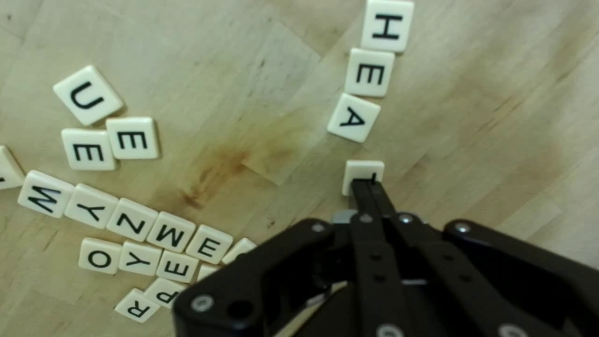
What distance separates the spot at (x=354, y=159) from the tile at (x=353, y=118)? (in cm)
2.3
Give the depth of the spot at (x=131, y=201) relative to the camera. (in cm)
16.6
Distance of the tile at (x=353, y=118) from the lens? (in cm)
15.5
What's the depth of the spot at (x=373, y=218) in this frame? (in cm)
12.8
